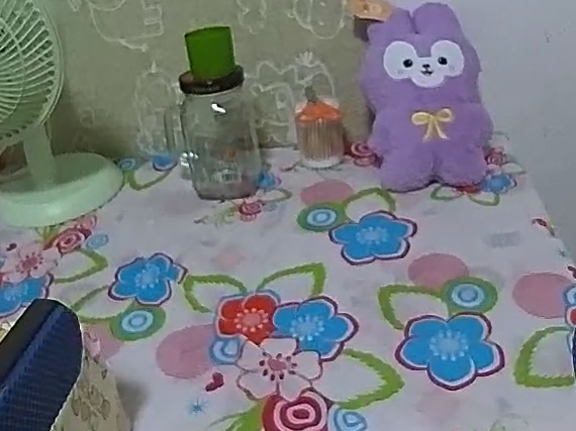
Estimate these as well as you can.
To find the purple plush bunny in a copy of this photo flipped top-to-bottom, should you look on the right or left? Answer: Right
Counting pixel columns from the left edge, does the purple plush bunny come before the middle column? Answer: No
